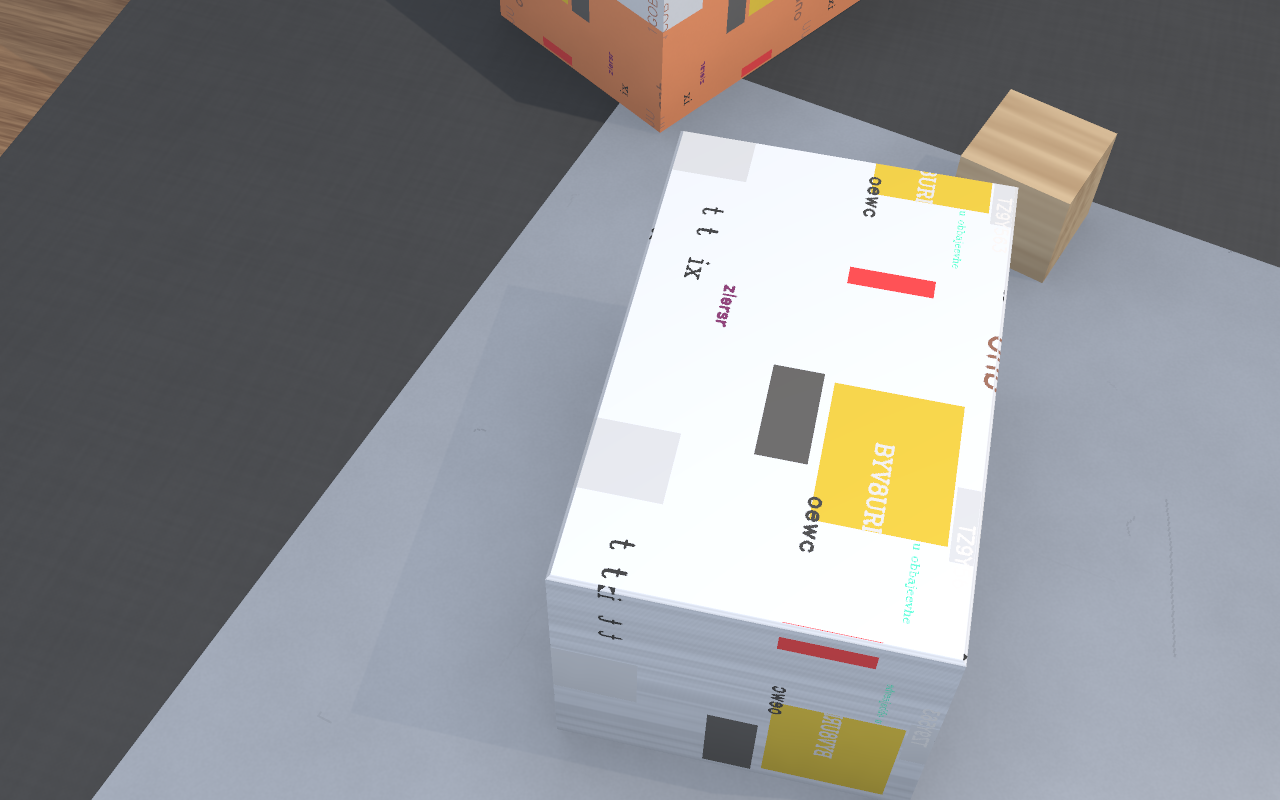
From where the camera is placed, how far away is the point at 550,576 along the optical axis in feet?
0.899

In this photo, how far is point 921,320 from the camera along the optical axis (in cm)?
31.1

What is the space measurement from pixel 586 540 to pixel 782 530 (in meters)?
0.037

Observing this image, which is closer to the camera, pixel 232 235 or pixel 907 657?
pixel 907 657

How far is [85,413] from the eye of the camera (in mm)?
378

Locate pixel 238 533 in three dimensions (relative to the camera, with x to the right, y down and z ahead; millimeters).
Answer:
(-96, 32, 358)

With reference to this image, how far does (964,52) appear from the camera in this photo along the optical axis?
0.462 meters

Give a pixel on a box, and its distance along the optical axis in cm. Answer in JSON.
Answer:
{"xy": [788, 470], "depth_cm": 28.8}

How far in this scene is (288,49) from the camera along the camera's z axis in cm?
45.9

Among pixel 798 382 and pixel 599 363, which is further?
pixel 599 363

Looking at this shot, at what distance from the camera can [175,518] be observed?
1.182 feet

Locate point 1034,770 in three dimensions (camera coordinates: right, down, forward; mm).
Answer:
(85, 80, 325)

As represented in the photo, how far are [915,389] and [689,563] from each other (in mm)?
61

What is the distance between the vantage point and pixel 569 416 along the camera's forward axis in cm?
37.9

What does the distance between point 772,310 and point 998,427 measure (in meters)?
0.095

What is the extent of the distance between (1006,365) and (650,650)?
15.0cm

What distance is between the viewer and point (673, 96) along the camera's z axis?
0.431 m

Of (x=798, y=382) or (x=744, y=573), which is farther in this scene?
(x=798, y=382)
